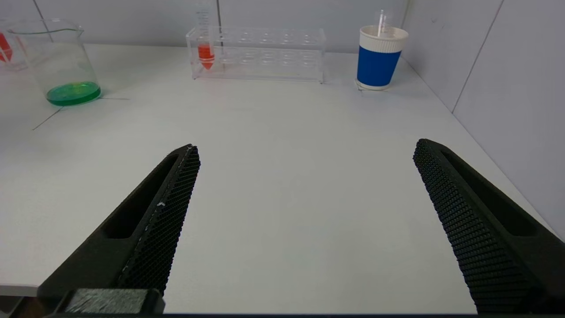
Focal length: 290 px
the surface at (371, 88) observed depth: 50.0 cm
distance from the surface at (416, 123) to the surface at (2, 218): 49.2 cm
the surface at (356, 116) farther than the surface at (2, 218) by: 16.9 cm
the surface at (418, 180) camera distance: 32.1 cm
